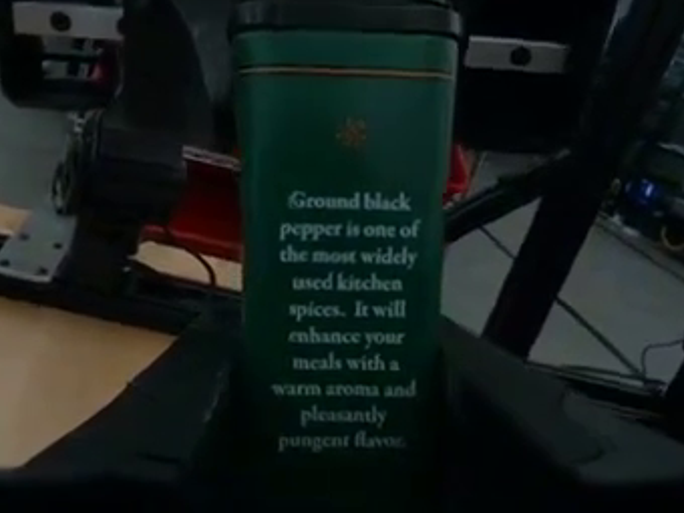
> Estimate the true distance between the spot at pixel (41, 159) and the spot at pixel (95, 49). (Unit: m) Number only.
3.191
> Let me check the distance from the spot at pixel (314, 125) to the spot at pixel (680, 27). (Unit: m) Number only.
0.526
> Can you measure the spot at pixel (172, 451) to the spot at pixel (224, 129)? (Unit: m) Number only.
0.084
> Which one's further back, the spot at pixel (650, 393) or the spot at pixel (41, 159)?
spot at pixel (41, 159)
> which one is more distant the spot at pixel (680, 27) or the spot at pixel (172, 451)
spot at pixel (680, 27)
> Looking at this photo, what's the depth of the spot at pixel (224, 129)? (Unit: m) Number only.
0.132
